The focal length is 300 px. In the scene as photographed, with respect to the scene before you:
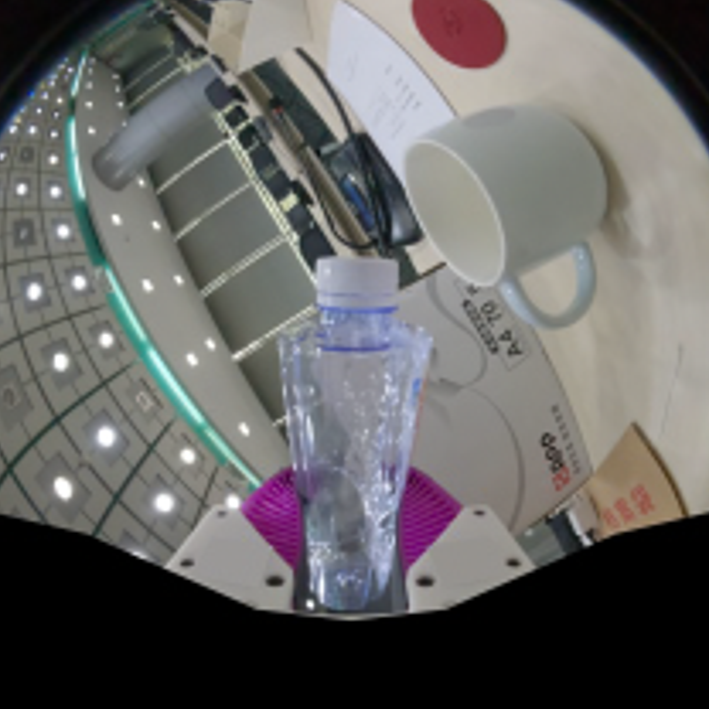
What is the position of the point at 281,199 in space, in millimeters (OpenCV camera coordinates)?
(-1236, -2612, 4435)

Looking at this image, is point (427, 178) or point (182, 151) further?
point (182, 151)

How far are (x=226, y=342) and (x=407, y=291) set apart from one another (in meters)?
5.36

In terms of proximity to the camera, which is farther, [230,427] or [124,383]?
[230,427]

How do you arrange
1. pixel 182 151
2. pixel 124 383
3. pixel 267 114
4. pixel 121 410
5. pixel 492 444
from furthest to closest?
pixel 182 151 > pixel 124 383 > pixel 121 410 > pixel 267 114 > pixel 492 444

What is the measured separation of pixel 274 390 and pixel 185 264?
2991 millimetres

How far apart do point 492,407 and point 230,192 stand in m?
5.91

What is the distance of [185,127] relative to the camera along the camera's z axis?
2834 mm

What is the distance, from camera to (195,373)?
3705mm

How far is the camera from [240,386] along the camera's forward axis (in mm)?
4819

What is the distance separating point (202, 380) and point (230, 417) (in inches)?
26.36

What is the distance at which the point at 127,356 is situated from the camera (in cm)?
248.4

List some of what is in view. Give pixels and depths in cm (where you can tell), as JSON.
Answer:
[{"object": "white mug", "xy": [516, 202], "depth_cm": 8.9}, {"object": "bottle", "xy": [356, 431]}]

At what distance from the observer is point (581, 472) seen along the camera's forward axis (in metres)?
0.25

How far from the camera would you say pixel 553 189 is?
8.7cm

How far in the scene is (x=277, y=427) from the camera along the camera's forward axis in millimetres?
5348

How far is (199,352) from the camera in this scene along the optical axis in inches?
159.80

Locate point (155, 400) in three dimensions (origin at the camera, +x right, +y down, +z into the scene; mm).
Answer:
(-2122, 500, 2626)
